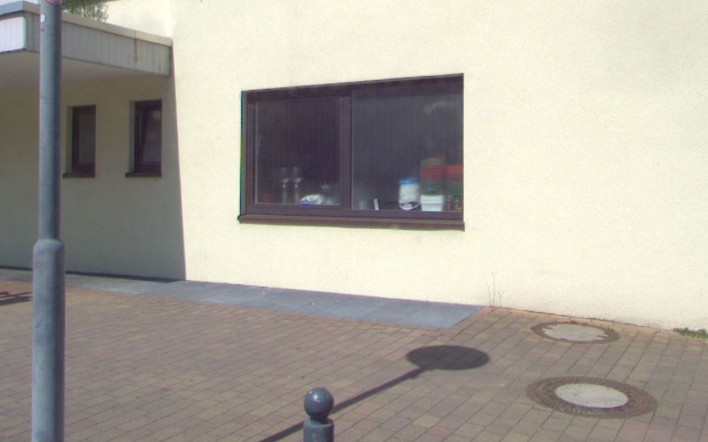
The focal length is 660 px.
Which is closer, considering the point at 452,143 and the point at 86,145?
the point at 452,143

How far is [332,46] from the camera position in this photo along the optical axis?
7.48 m

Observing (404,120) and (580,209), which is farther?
(404,120)

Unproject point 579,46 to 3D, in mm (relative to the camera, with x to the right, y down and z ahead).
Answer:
(2166, -1604, 6185)

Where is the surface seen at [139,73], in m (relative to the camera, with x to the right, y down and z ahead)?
(-2.88, -1.91, 8.83)

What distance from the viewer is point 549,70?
20.8 feet

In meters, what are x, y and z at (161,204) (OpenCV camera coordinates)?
(-2.58, -0.22, 8.97)

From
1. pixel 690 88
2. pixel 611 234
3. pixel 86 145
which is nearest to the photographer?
pixel 690 88

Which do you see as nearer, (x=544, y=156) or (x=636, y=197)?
(x=636, y=197)

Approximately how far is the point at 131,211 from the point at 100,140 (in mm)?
1238

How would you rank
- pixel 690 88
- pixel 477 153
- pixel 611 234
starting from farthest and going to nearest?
pixel 477 153 → pixel 611 234 → pixel 690 88

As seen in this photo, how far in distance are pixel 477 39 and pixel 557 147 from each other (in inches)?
53.3

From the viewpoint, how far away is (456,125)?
22.7ft

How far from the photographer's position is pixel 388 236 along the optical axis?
7.28m

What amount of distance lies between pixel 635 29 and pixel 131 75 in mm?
6616

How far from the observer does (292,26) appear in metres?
7.80

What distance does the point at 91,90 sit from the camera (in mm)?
9591

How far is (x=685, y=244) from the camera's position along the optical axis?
19.1 ft

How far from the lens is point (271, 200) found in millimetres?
8706

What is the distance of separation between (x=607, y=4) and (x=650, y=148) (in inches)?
53.6

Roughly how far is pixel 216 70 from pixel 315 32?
5.13 ft

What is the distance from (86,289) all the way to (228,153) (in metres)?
2.28

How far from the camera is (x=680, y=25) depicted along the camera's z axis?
5.75 meters
